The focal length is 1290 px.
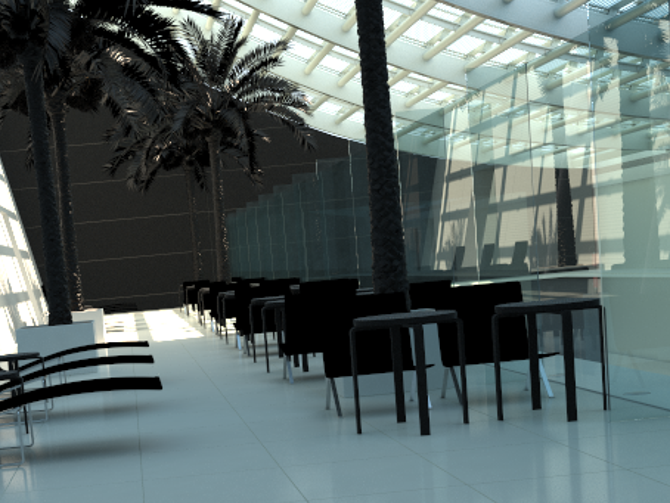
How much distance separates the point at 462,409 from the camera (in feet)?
31.6

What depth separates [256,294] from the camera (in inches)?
690

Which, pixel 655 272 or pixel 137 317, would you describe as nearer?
pixel 655 272

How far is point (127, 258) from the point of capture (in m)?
41.2

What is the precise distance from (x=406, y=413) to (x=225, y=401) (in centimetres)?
238

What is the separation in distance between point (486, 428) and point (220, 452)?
1.75 m

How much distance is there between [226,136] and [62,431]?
69.5 feet

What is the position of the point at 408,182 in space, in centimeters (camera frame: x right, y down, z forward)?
(75, -71, 1401)

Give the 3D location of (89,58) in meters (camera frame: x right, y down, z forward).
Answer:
(-3.99, -3.11, 21.11)

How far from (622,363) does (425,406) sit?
1.25m

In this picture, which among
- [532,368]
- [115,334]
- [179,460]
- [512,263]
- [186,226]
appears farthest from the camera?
[186,226]

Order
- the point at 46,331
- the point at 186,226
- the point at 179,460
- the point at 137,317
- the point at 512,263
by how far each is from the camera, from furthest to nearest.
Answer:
1. the point at 186,226
2. the point at 137,317
3. the point at 46,331
4. the point at 512,263
5. the point at 179,460

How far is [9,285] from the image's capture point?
96.6 feet

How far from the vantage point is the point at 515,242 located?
11244 millimetres

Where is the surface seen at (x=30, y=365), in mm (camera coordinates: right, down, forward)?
(-3305, 1215, 13719)

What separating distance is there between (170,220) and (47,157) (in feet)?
81.2

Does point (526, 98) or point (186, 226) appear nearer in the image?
point (526, 98)

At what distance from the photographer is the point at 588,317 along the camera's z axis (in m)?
10.1

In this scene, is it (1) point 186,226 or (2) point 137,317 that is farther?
(1) point 186,226

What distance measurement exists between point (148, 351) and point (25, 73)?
16.3 feet

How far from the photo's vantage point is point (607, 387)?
330 inches

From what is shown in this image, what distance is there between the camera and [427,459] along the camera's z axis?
293 inches

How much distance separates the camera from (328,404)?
10271mm
